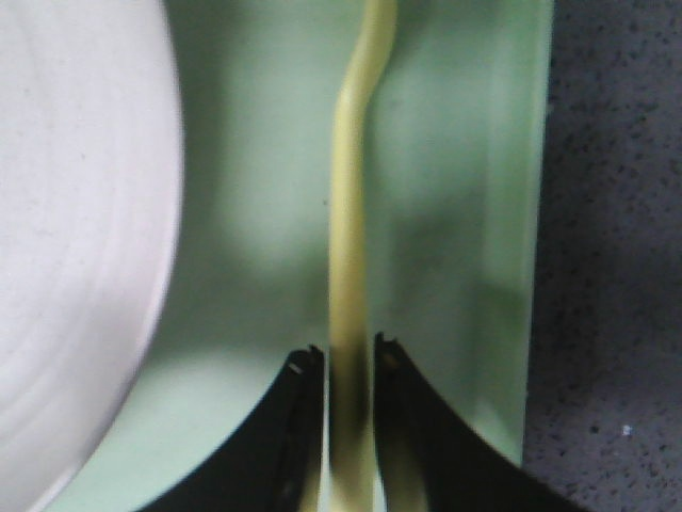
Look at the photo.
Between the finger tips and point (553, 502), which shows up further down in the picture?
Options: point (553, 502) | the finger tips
point (553, 502)
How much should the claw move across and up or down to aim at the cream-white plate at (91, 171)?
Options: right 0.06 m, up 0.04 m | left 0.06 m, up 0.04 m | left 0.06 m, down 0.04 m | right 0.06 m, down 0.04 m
left 0.06 m, up 0.04 m
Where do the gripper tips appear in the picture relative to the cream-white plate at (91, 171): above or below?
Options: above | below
below
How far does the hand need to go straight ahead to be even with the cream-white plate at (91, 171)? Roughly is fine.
0.03 m
